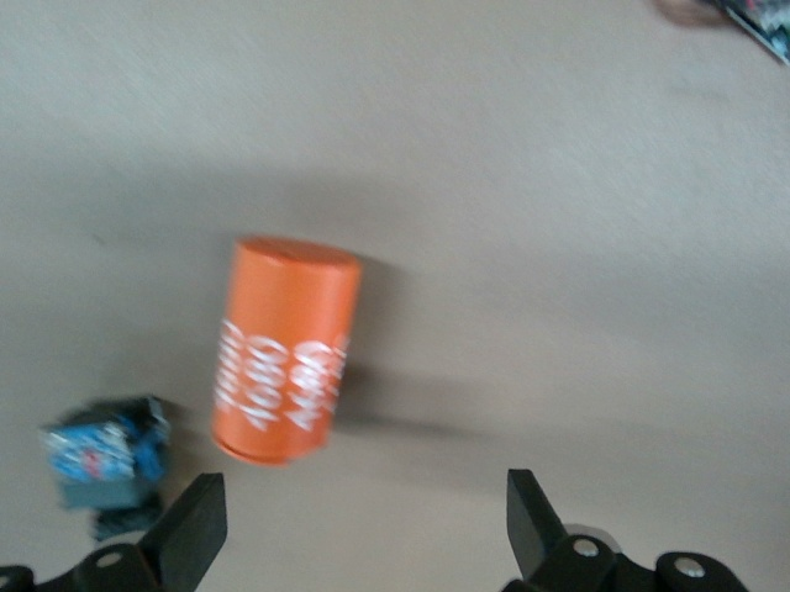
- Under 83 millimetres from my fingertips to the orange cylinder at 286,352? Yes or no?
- Yes.
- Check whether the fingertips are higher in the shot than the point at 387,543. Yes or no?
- Yes.
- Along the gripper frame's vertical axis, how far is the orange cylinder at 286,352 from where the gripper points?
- Up 44 millimetres.
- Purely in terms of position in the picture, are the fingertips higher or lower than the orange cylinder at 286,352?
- Lower.
